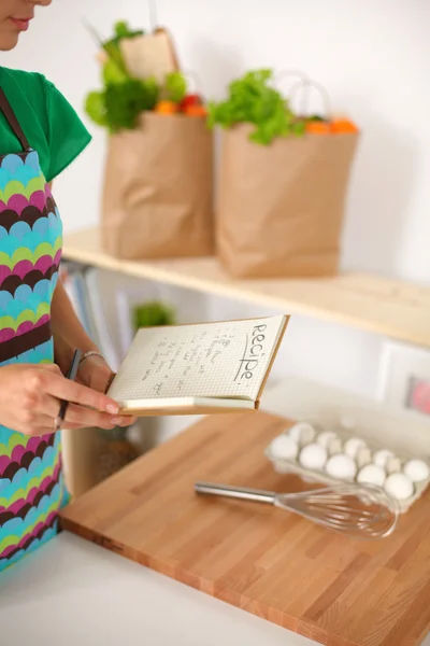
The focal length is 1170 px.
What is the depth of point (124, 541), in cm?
162.5
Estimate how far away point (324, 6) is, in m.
2.23
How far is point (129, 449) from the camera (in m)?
2.59
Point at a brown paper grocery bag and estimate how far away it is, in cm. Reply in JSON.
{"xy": [282, 204], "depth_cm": 213.4}
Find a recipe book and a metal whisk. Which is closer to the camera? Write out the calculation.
Recipe book: at (198, 367), depth ≈ 145.3 cm
Metal whisk: at (326, 506), depth ≈ 171.5 cm
Compare the depths: 145.3 < 171.5
Closer: recipe book
